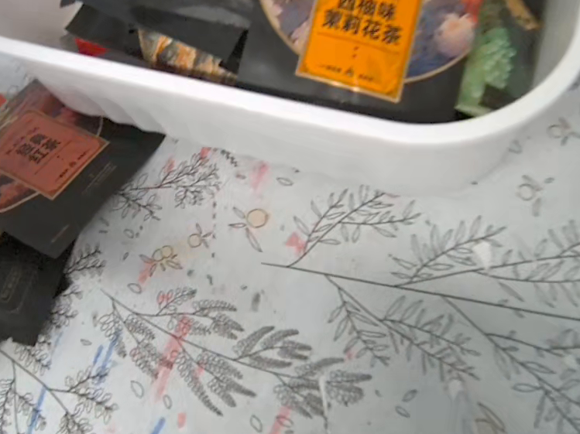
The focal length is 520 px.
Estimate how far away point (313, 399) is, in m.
0.18
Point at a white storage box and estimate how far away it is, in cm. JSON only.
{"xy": [403, 144], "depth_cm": 14.8}
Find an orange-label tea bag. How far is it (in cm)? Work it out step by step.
Pixel: (366, 8)
Edges: (316, 4), (414, 30)
Size in the image = √((414 − 316)² + (30 − 4)²) = 101 px
True size ≈ 3.6 cm
Depth = focal length × true size ÷ size in the image = 520 × 3.6 ÷ 101 = 18.5 cm
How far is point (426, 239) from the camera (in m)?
0.20
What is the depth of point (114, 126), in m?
0.25
